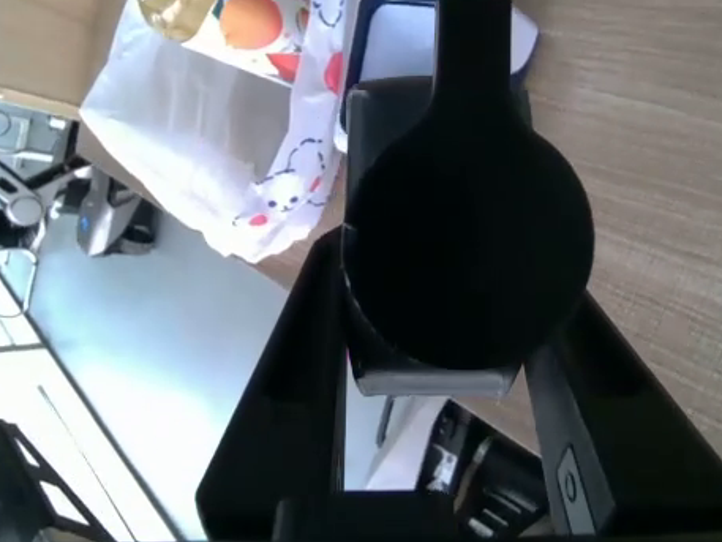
quick q: the point at (367, 59) farther from cam than the point at (56, 446)? Write 1 for yes and 0 for no.
0
Tell me the distance from the camera to the point at (291, 234). Answer in cm.
40.1 centimeters.
Can you tell how far the scanner located at (392, 27) is from the camera? Answer in cm.
29.7 centimeters.
